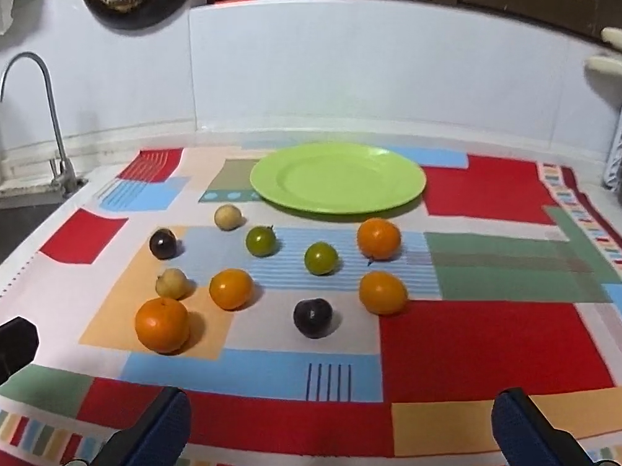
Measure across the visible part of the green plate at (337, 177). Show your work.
Actual span ≈ 21.8 cm
Edge pixels: (250, 173), (425, 184)
Apparent span = √((425 - 250)² + (184 - 173)²) = 175 px
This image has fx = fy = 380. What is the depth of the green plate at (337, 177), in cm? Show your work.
Distance from the camera = focal length · actual span / apparent span = 380 · 21.8 / 175 = 47.3 cm
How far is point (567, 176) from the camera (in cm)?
53.7
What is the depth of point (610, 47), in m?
0.48
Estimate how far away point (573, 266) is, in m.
0.36
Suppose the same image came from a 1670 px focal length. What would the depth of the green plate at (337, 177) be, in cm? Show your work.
Distance from the camera = focal length · actual span / apparent span = 1670 · 21.8 / 175 = 208.0 cm
